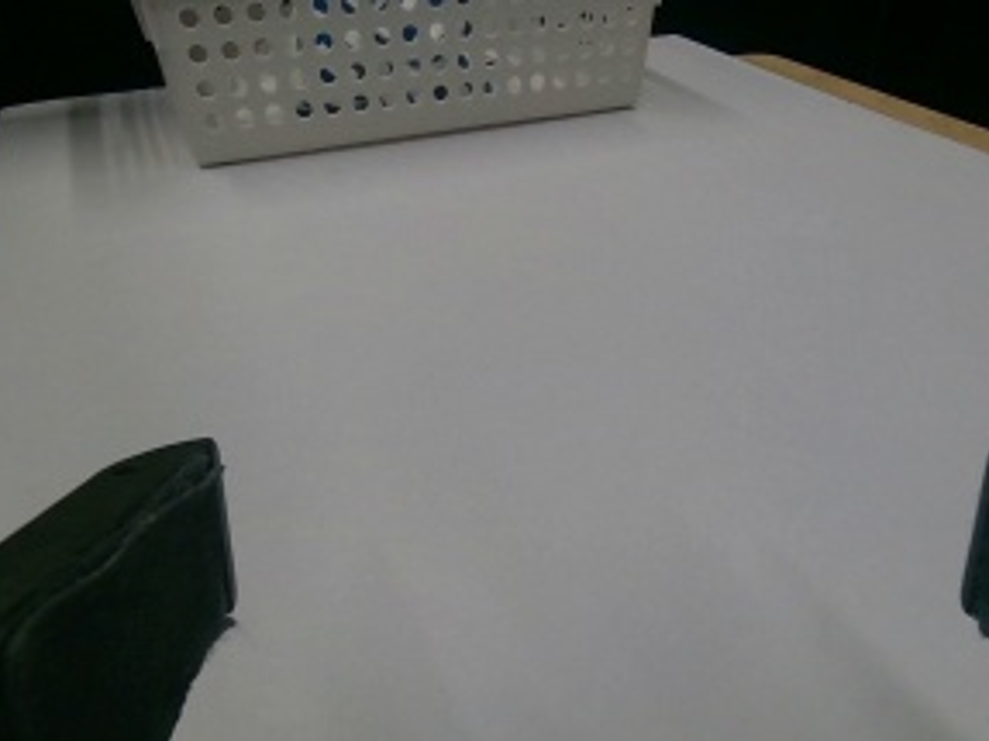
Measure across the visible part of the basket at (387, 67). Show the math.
Actual size ≈ 26.5 cm
Edges: (167, 82), (639, 82)
Size in pixels = 639 - 167 = 472 px
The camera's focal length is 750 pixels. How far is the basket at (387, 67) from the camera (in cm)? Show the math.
Distance = focal length · actual size / size in pixels = 750 · 26.5 / 472 = 42.1 cm
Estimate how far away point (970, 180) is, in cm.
38.9
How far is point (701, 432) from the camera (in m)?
0.225
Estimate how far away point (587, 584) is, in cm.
18.1
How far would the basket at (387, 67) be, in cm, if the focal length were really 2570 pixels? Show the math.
Distance = focal length · actual size / size in pixels = 2570 · 26.5 / 472 = 144.3 cm
